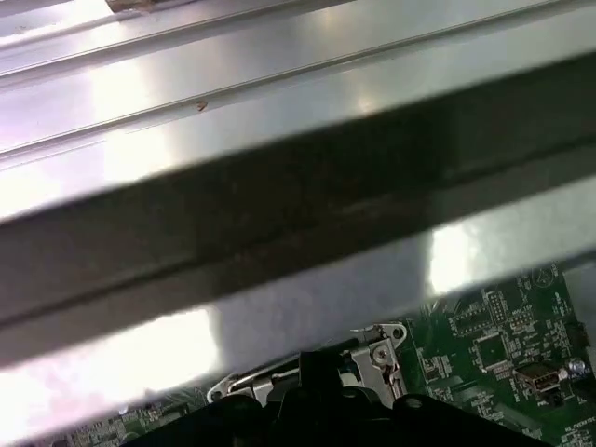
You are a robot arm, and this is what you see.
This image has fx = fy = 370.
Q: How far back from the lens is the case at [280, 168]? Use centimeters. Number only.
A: 20.3
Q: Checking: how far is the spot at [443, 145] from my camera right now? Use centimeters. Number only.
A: 21.1
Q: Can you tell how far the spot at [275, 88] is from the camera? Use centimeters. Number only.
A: 20.6
